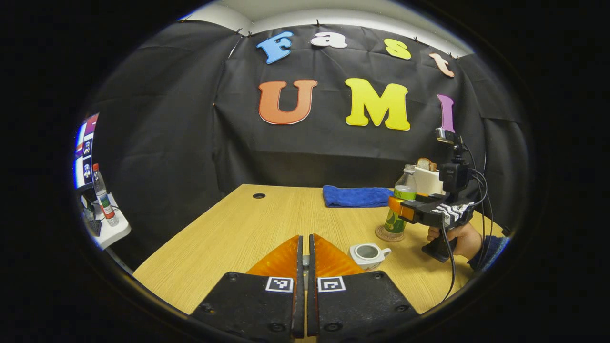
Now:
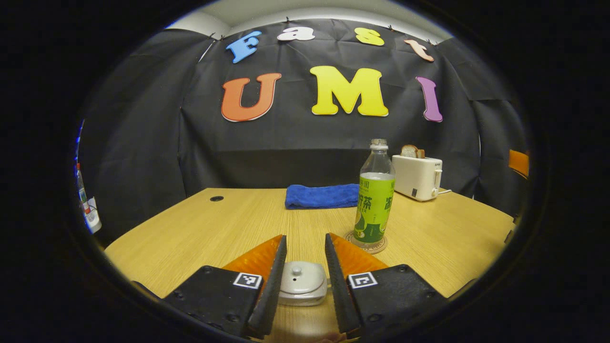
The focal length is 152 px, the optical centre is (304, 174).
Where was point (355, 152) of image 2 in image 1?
[379, 160]
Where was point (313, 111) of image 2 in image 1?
[347, 121]
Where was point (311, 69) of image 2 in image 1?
[346, 81]
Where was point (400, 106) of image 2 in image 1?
[420, 122]
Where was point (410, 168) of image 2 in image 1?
[424, 179]
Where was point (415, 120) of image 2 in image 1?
[431, 135]
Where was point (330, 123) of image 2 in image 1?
[360, 133]
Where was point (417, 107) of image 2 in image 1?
[434, 123]
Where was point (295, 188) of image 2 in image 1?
[329, 189]
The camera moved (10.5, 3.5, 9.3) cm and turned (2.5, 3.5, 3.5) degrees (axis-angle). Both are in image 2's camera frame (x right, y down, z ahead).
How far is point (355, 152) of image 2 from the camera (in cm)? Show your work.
Same point in image 1: (379, 160)
Lens distortion: too large to triangulate
Depth ≈ 57.8 cm
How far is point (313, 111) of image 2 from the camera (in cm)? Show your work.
Same point in image 1: (347, 121)
Lens distortion: too large to triangulate
Depth ≈ 57.8 cm
